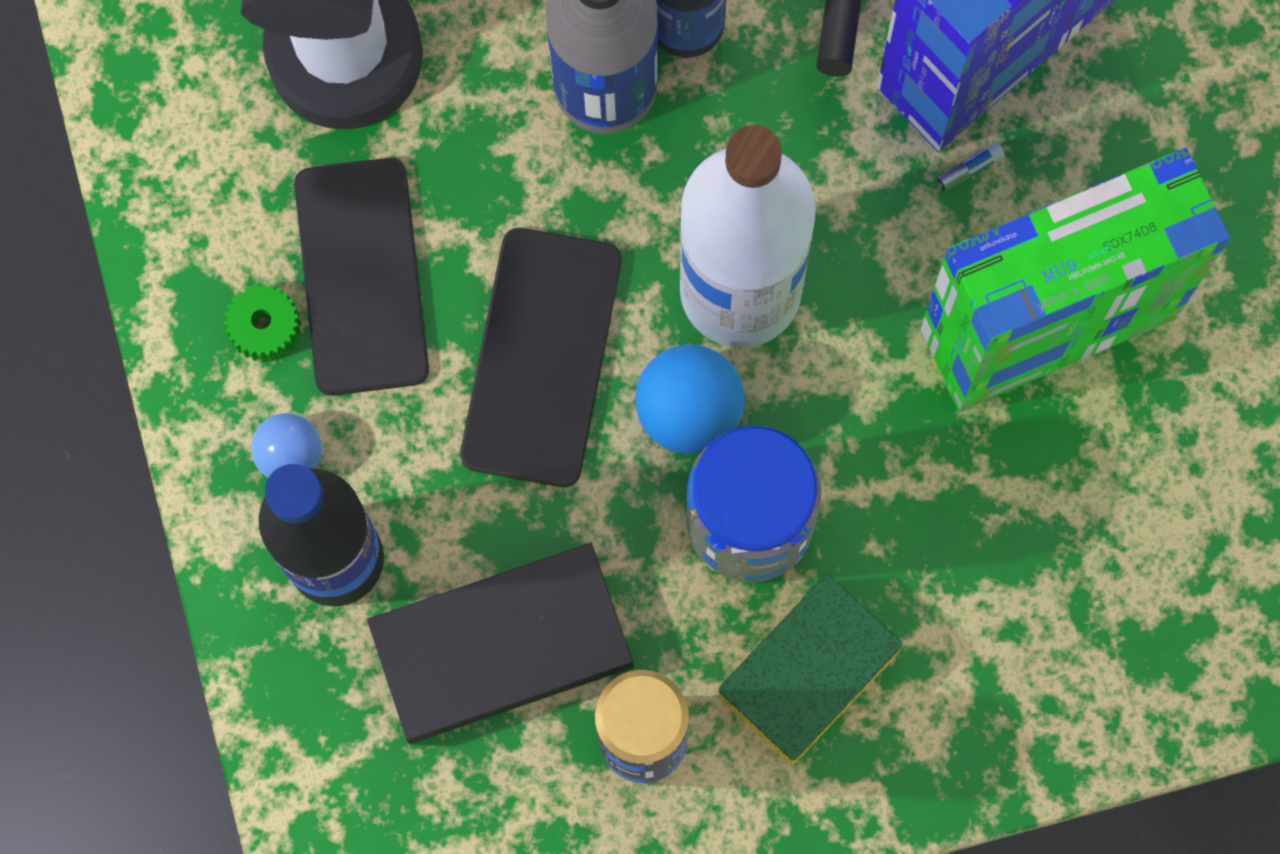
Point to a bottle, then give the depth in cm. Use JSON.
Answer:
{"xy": [745, 240], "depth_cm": 178.8}

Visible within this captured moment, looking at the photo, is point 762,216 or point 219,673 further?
point 219,673

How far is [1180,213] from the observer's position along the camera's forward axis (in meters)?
1.805

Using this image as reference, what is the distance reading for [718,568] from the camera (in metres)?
1.943

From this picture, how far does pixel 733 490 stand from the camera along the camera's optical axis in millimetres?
1859

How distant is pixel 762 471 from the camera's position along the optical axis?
1861 mm

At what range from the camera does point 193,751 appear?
2.837m

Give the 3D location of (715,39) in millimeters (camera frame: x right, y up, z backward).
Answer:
(47, 244, -2022)

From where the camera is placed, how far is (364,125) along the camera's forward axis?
2.019 meters

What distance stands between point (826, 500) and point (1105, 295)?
25.2 centimetres

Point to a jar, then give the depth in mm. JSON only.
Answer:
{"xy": [752, 503], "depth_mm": 1857}

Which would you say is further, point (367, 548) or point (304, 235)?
point (304, 235)

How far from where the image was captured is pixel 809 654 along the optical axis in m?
1.927

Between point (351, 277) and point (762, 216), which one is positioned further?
point (351, 277)

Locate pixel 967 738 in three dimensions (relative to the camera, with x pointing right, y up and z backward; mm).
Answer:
(198, -189, -1947)

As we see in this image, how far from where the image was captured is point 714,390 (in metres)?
1.926

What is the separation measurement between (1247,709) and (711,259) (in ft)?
1.455

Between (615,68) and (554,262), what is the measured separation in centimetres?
15.5

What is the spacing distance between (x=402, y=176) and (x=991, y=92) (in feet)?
1.213
